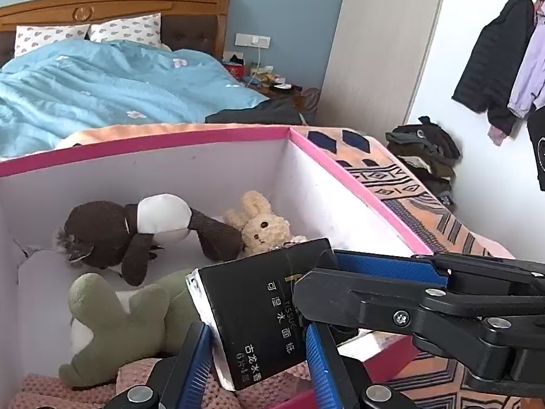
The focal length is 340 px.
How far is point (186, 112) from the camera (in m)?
0.93
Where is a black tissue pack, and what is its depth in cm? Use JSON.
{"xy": [260, 314], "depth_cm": 12.3}
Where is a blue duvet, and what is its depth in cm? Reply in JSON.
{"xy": [95, 86], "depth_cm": 101.9}
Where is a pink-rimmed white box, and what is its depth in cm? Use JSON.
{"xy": [150, 145], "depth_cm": 26.8}
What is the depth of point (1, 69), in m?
1.11
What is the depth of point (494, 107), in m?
1.13
